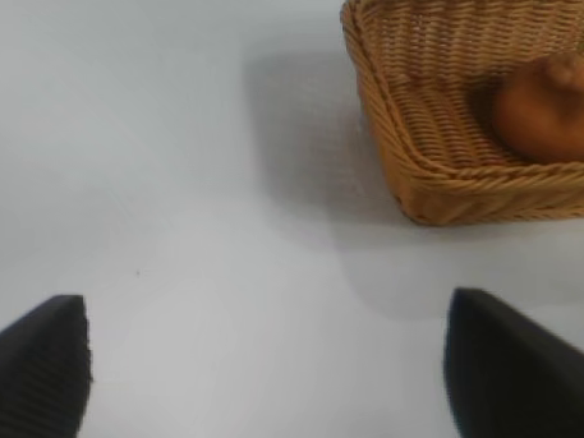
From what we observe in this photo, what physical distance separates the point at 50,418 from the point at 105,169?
381mm

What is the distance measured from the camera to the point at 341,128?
519mm

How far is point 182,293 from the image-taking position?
41.5cm

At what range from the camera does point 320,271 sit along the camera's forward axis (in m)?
0.436

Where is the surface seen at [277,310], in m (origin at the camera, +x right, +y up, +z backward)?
(-0.009, -0.057, -0.415)

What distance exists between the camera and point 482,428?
0.361 ft

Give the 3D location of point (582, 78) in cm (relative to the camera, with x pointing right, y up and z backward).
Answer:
(20.5, 10.0, -47.3)

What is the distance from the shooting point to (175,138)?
1.618 ft

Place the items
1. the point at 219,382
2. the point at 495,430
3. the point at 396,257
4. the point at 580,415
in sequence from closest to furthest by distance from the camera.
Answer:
the point at 580,415, the point at 495,430, the point at 219,382, the point at 396,257

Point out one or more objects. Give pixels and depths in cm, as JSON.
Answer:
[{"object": "basket", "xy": [409, 153], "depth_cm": 38.7}, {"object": "orange", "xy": [556, 110], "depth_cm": 47.9}]

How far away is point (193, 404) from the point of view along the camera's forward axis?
1.225 feet

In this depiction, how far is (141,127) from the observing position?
1.629 ft

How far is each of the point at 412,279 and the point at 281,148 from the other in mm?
140

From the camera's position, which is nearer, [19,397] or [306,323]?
[19,397]

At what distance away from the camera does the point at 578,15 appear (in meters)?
0.526

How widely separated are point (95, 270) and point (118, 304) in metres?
0.030

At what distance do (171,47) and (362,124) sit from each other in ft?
0.577
